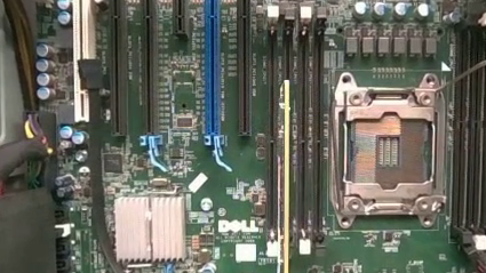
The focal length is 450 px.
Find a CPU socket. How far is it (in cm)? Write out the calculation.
Pixel: (388, 130)
Edges: (386, 89), (388, 215)
Apparent size = √((388 − 386)² + (215 − 89)²) = 126 px
Real size ≈ 8.4 cm
Distance = focal length × real size ÷ apparent size = 450 × 8.4 ÷ 126 = 30.0 cm
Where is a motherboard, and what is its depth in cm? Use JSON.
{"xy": [319, 163], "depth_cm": 29.9}
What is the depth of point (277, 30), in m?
0.289
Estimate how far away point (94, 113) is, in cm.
28.4
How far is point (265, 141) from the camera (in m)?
0.300
